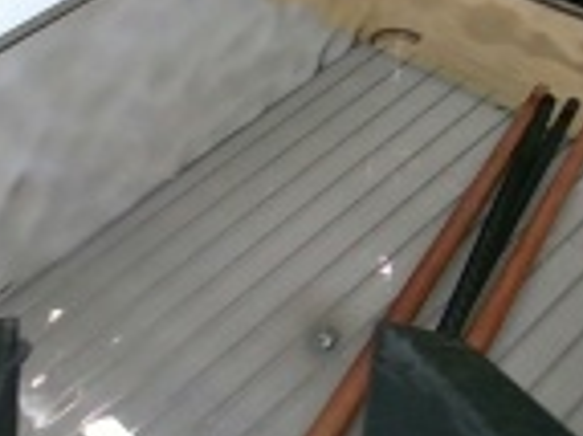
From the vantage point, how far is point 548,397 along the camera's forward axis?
0.753ft

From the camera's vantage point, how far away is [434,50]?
0.325 m

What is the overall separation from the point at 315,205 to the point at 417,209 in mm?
29

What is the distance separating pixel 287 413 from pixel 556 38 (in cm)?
15.3

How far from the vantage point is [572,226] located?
272mm

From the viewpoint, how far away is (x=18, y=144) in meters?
0.219

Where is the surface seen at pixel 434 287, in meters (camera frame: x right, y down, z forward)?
(0.037, 0.019, 0.251)

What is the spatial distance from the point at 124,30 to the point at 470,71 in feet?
0.430

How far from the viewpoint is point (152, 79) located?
0.822 feet

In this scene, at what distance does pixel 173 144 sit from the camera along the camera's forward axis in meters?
0.270

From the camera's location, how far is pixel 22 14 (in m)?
0.339

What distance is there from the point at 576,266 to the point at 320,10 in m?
0.114

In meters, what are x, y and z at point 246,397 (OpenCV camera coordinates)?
(-0.011, 0.045, 0.222)

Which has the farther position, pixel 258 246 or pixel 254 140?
pixel 254 140

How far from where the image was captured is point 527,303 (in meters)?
0.250

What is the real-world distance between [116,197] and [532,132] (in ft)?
0.419

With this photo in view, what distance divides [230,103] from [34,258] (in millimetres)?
81

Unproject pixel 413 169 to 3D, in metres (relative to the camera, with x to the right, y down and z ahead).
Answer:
(0.035, -0.014, 0.284)

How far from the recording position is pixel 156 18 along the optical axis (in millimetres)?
241
